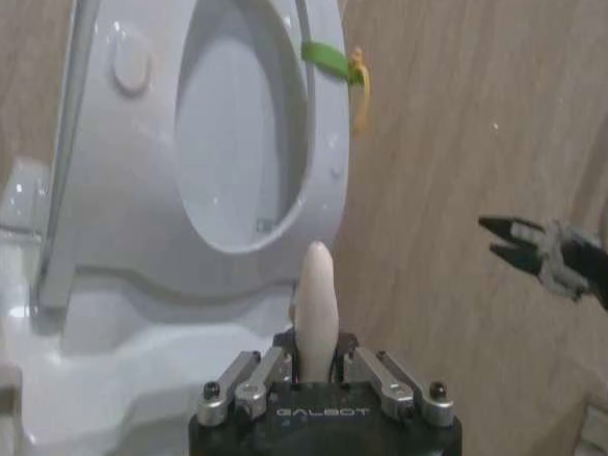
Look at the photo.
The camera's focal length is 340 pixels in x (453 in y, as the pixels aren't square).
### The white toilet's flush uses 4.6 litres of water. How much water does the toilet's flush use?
The toilet's flush uses 4.6 litres of water.

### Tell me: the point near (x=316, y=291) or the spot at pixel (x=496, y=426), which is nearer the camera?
The point near (x=316, y=291) is nearer.

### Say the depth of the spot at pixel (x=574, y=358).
Roughly 0.550 m.

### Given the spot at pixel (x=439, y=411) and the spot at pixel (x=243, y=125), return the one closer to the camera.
Should be the spot at pixel (x=439, y=411).

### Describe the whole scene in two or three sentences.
The camera looks down at a white toilet with its seat in view, next to a brown, lightly streaked floor. A black gripper marked GALBOT is at the bottom of the view, with a pale, rounded piece sticking up from it. A green and yellow strap is attached to the toilet seat, and another dark gripper reaches in from the right.

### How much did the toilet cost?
I can't tell the toilet's price from the photo.

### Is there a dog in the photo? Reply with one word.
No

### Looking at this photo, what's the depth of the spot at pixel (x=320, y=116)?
0.480 m, roughly.

